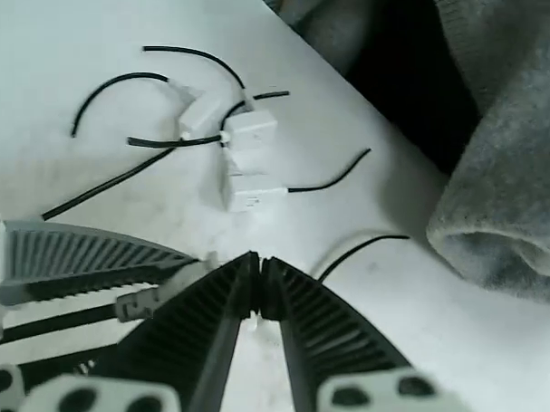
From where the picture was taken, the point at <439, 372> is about 355 mm away.
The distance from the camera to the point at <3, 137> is 336 mm.
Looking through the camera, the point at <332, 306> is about 107 mm away.
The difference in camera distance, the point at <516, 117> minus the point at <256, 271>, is 181 mm.
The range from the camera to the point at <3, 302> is 136 mm.
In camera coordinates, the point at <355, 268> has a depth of 375 mm.
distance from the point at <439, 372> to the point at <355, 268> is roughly 110 mm
